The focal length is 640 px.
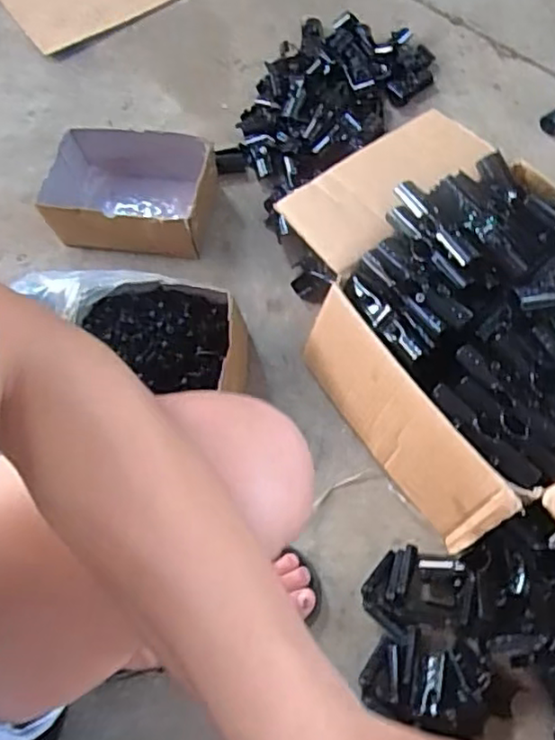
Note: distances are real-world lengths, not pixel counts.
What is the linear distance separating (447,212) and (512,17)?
615 millimetres

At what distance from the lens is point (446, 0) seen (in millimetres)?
1060

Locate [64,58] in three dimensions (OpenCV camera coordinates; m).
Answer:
(-0.366, -0.538, 1.089)

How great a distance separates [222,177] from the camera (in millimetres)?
951

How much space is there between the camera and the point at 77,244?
0.923 metres

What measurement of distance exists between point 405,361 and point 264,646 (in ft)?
1.510

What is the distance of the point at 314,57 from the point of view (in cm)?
97.8

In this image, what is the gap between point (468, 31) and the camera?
1009 mm

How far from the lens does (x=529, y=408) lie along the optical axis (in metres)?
0.622

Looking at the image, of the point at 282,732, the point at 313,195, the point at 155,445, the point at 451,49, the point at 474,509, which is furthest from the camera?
the point at 451,49

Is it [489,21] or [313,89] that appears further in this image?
[489,21]

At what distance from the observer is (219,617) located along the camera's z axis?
25.8cm

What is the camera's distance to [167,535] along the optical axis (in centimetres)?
27.7

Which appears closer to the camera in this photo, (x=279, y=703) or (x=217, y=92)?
(x=279, y=703)

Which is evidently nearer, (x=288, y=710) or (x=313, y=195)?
(x=288, y=710)

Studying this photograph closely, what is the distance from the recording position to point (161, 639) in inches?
10.59

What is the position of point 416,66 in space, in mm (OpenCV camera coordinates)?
(219, -482, 958)

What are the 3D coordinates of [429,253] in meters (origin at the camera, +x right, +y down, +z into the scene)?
(0.165, -0.128, 0.676)

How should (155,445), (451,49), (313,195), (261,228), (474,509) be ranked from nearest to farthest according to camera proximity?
(155,445), (474,509), (313,195), (261,228), (451,49)

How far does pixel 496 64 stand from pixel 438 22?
0.133 m

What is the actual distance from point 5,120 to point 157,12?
0.334m

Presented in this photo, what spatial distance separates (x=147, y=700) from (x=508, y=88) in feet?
3.169

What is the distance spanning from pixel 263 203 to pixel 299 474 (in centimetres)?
61.5
